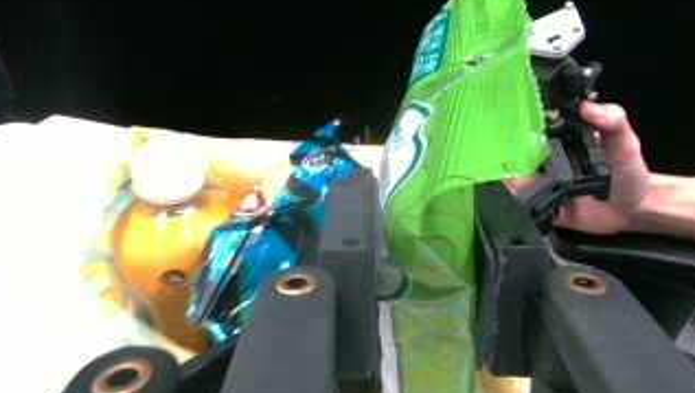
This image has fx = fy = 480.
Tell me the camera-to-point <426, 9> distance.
108.8 centimeters
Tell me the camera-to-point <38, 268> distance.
38.4 centimeters
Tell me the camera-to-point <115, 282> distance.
22.9 centimeters
